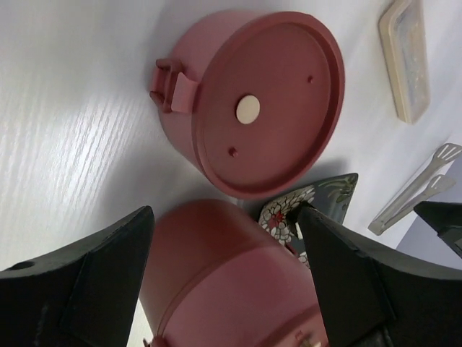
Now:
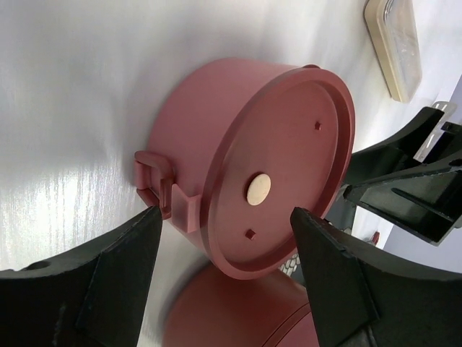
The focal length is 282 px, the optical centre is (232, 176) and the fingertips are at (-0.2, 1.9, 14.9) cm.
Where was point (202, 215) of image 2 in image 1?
[196, 100]
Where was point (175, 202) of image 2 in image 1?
[177, 87]
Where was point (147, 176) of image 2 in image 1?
[161, 81]
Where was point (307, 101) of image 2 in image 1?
[303, 49]
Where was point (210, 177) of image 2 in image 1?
[208, 72]
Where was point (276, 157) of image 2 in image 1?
[267, 86]
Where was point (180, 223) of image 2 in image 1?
[176, 105]
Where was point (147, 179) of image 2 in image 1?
[161, 83]
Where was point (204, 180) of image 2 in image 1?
[203, 73]
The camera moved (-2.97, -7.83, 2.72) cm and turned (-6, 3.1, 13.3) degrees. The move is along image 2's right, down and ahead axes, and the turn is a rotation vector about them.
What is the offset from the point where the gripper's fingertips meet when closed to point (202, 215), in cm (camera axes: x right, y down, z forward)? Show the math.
Match in image 1: (196, 100)
Lens distortion: small
Without the rotation = (196, 100) rotated by (6, -3.1, -13.3) degrees = (158, 79)
Disparity in y = 79 − 215 = -136 px
Pixels from centre = 79 − 176 = -97 px
Depth = (focal length × move down − pixels from centre × move ahead) / disparity = (282 × (-7.83) − (-97) × 2.72) / (-136) = (-2208.06 − (-263.84)) / (-136) = -1944.22 / (-136) = 14.3 cm
Right of the camera = (x − centre x) × depth / focal length = (202 − 232) × 14.3 / 282 = -1.5 cm
Down from the camera = (y − centre y) × depth / focal length = (215 − 176) × 14.3 / 282 = 2.0 cm
Offset = (right, down, depth) − fingertips = (-1.5, 2.0, 14.3) − (-0.2, 1.9, 14.9) = (-1.3, 0.1, -0.6) cm
Would the fingertips close on that exact spot? yes
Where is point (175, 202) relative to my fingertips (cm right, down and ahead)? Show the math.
Match in image 1: (177, 87)
Lens distortion: small
Without the rotation = (177, 87) rotated by (6, -3.1, -13.3) degrees = (135, 70)
Disparity in y = 70 − 202 = -132 px
Pixels from centre = 70 − 176 = -106 px
Depth = (focal length × move down − pixels from centre × move ahead) / disparity = (282 × (-7.83) − (-106) × 2.72) / (-132) = (-2208.06 − (-288.32)) / (-132) = -1919.74 / (-132) = 14.5 cm
Right of the camera = (x − centre x) × depth / focal length = (175 − 232) × 14.5 / 282 = -2.9 cm
Down from the camera = (y − centre y) × depth / focal length = (202 − 176) × 14.5 / 282 = 1.3 cm
Offset = (right, down, depth) − fingertips = (-2.9, 1.3, 14.5) − (-0.2, 1.9, 14.9) = (-2.7, -0.6, -0.4) cm
Would the fingertips close on that exact spot? maybe
